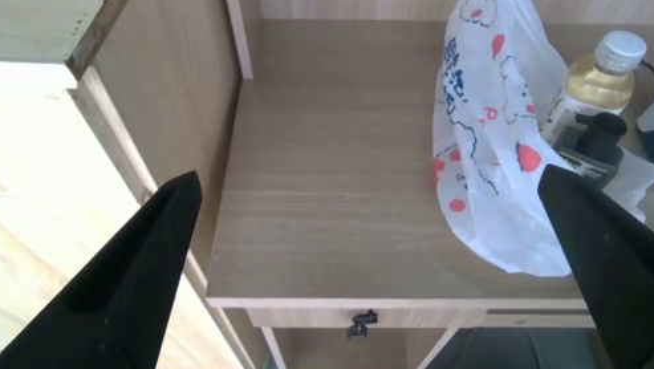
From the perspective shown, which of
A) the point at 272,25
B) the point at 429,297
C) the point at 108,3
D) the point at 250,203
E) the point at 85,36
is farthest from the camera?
the point at 272,25

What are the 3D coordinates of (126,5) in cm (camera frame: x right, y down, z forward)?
(-14.8, -13.1, 33.2)

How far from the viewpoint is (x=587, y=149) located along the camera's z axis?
0.444 metres

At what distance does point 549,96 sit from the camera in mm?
587

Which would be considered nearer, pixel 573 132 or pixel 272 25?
pixel 573 132

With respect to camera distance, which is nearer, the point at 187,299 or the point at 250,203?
the point at 250,203

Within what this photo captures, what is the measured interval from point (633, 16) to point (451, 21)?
37.8 centimetres

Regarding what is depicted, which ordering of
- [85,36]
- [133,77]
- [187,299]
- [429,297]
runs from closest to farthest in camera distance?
[85,36] < [133,77] < [429,297] < [187,299]

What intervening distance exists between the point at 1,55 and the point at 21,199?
173mm

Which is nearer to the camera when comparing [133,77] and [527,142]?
[133,77]

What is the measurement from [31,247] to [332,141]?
14.35 inches

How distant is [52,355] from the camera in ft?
0.239

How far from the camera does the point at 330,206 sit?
525 millimetres

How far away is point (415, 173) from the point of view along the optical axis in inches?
21.96

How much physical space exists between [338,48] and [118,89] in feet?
1.416

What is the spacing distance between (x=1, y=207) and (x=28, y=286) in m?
0.211

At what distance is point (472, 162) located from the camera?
0.485m

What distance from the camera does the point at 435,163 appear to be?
530 mm

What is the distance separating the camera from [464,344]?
3.725 ft

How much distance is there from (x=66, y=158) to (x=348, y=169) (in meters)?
0.312

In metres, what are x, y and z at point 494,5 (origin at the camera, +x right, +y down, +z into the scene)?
(0.184, -0.196, 0.500)

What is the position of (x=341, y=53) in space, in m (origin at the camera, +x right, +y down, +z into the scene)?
(0.021, -0.199, 0.692)

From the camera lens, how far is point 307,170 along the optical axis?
21.85 inches
